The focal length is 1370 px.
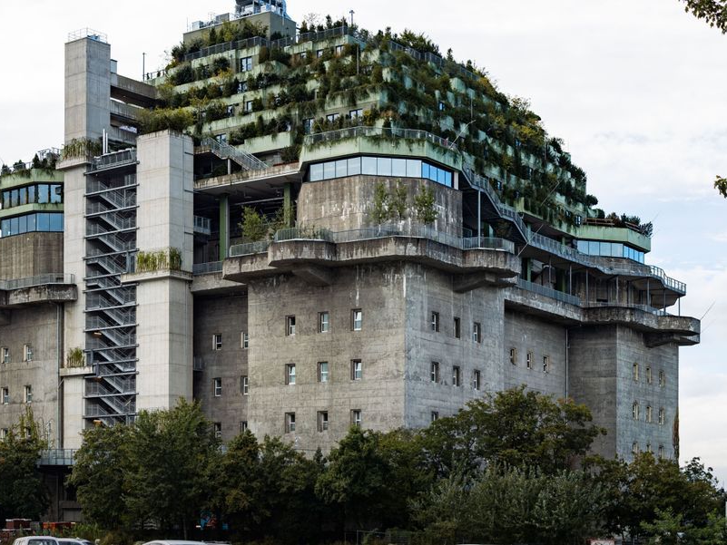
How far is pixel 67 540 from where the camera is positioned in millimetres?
73118

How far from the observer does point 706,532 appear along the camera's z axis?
244 ft

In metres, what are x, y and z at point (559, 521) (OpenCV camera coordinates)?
(11.30, 14.41, 79.69)

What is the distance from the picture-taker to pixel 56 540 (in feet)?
238

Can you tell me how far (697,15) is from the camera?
46.4 m

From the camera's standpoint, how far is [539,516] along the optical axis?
3128 inches

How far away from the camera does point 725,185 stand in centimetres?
4544

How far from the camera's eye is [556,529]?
80125mm

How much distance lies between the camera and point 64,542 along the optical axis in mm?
72803

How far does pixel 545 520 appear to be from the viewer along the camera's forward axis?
79347 millimetres
